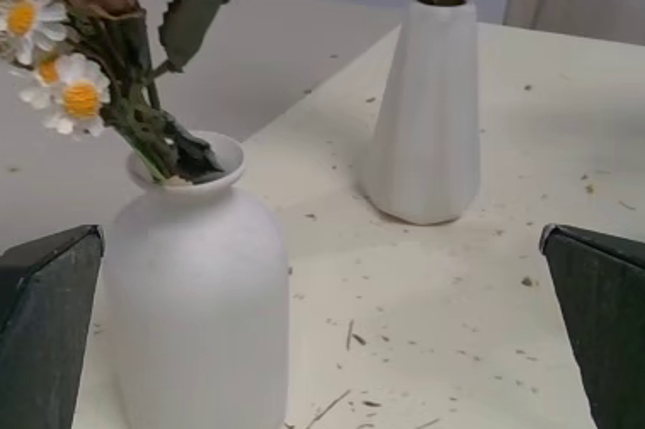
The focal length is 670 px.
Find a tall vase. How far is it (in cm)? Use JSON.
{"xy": [198, 298], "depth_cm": 23.8}
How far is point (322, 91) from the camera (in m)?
0.638
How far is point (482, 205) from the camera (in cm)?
46.6
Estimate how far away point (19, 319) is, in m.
0.071
